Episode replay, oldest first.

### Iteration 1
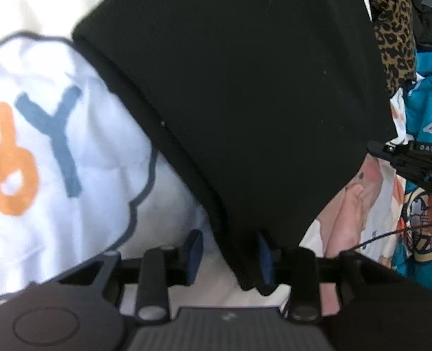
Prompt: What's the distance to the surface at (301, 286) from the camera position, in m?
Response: 0.068 meters

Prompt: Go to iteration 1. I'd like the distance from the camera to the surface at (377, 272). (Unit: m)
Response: 0.074 meters

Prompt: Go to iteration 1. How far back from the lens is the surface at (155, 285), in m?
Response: 0.071 meters


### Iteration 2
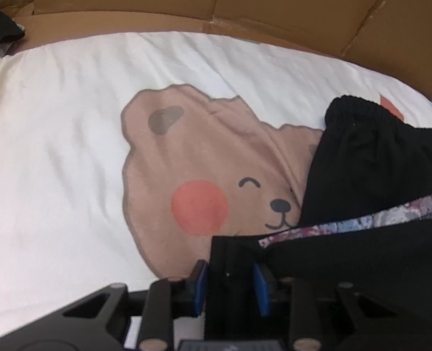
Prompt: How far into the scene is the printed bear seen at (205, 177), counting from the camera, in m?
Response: 0.167 meters


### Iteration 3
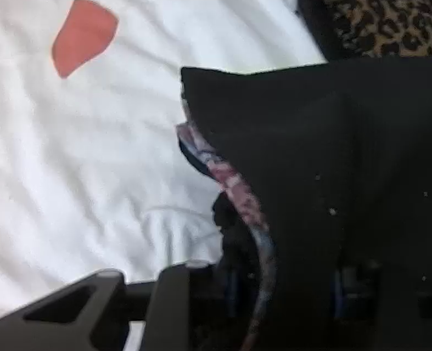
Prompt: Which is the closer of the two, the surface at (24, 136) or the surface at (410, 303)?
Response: the surface at (410, 303)


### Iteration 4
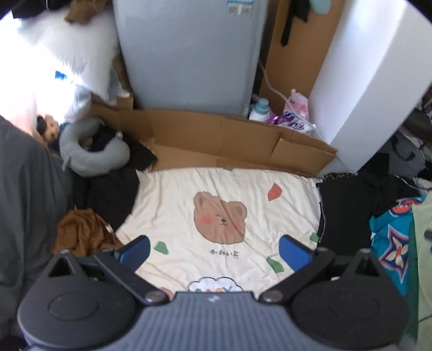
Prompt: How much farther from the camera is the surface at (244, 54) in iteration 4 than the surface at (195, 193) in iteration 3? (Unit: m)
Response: 0.213 meters

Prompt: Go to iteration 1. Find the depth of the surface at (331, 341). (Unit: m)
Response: 0.043 meters

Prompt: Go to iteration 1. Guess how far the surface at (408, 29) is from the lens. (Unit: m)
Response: 0.222 meters

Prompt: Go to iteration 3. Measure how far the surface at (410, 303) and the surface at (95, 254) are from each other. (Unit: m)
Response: 0.204 meters

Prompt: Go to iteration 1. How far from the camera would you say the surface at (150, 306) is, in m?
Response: 0.061 meters

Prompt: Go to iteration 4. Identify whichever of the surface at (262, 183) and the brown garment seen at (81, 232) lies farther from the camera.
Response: the surface at (262, 183)

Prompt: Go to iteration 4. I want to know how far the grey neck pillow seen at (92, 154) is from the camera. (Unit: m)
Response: 0.591 meters

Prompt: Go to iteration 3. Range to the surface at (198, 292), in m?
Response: 0.098 meters

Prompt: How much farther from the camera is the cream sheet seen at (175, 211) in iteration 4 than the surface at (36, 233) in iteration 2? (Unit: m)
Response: 0.576 meters

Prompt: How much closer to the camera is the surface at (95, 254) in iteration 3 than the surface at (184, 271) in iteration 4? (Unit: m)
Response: 0.372 meters

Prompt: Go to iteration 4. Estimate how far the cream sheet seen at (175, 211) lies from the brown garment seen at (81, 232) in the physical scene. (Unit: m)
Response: 0.361 meters

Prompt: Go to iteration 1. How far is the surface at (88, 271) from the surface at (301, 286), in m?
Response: 0.070 meters

